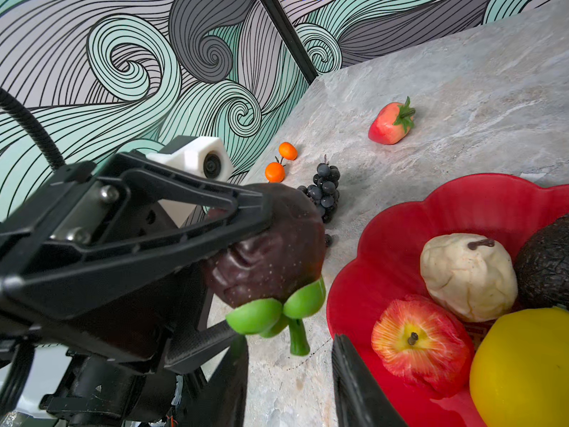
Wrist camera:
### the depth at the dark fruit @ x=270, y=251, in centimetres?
Its depth is about 8.9 centimeters.

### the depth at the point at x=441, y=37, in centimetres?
Its depth is about 48.5 centimeters.

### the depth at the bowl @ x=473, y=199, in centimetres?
Its depth is about 23.8 centimeters.

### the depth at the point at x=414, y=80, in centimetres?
Its depth is about 46.5 centimeters.

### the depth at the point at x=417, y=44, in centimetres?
Its depth is about 52.2 centimeters.

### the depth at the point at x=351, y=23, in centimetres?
Its depth is about 57.7 centimeters.

